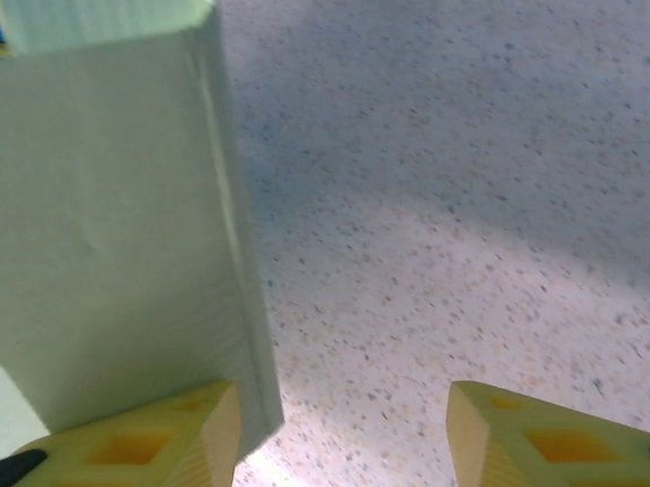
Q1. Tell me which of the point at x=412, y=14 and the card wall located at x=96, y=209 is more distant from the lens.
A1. The point at x=412, y=14.

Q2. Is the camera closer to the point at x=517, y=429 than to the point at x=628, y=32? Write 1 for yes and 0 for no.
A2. 1

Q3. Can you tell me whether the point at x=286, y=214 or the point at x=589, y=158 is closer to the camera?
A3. The point at x=589, y=158.

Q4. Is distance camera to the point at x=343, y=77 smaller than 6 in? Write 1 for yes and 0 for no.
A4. 0

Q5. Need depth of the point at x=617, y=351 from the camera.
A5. Approximately 7.8 in.

